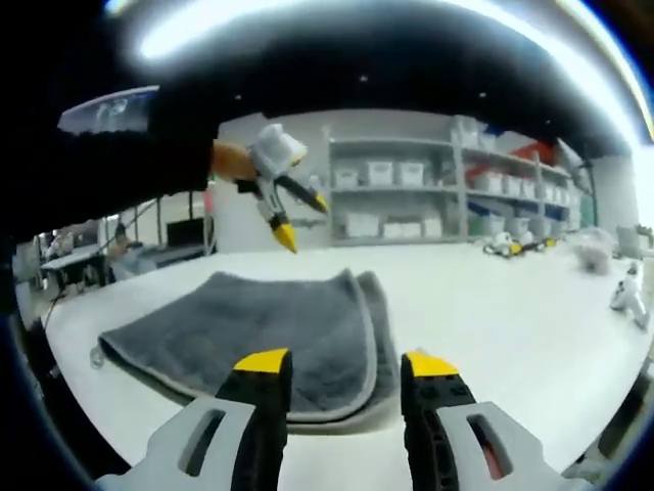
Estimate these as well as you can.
In the depth comparison of the spot at [425, 178] and the spot at [261, 194], the closer one is the spot at [261, 194].
A string stretched from the spot at [261, 194] to the spot at [383, 234] would measure 2.28 m.
Relative to the camera, the spot at [383, 234] sits at a depth of 2.50 m.
The spot at [257, 310] has a depth from the camera of 0.31 m.
The depth of the spot at [394, 184] exceeds that of the spot at [444, 260] by 1.45 m.
From the spot at [257, 310] to the spot at [394, 184] it is 2.11 m.
The spot at [176, 385] has a depth from the camera of 0.12 m.
In the real scene, the spot at [176, 385] and the spot at [425, 178] are separated by 3.07 m, point to point.
